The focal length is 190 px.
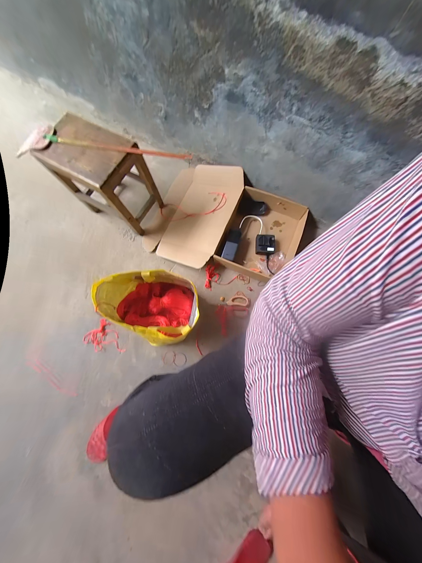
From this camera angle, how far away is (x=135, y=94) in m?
0.731

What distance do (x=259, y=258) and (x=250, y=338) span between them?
22.17 inches

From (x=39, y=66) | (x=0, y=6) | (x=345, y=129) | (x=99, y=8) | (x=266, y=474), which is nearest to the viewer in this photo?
(x=266, y=474)

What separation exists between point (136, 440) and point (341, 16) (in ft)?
2.443

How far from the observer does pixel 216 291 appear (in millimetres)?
748

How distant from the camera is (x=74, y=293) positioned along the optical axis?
2.488 feet

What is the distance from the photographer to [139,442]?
0.219 metres

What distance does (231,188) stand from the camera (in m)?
0.779

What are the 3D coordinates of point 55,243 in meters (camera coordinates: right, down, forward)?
(-0.687, -0.167, 0.846)

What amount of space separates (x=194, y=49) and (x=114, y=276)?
0.633m

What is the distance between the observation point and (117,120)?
0.898 metres

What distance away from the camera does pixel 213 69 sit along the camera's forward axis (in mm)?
526

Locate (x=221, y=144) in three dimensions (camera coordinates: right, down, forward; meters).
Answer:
(0.037, -0.504, 0.704)

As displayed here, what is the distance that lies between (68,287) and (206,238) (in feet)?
1.935

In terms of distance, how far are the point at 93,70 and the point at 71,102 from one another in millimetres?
425

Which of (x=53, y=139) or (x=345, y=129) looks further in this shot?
(x=53, y=139)

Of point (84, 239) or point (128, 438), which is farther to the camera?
point (84, 239)

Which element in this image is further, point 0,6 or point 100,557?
point 0,6

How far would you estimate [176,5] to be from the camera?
0.457 metres

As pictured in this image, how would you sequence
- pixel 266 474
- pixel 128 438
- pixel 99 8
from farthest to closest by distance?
pixel 99 8 > pixel 128 438 > pixel 266 474

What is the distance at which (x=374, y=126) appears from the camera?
440 millimetres

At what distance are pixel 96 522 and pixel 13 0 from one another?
171.8 cm

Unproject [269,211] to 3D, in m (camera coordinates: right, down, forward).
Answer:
(0.246, -0.296, 0.807)
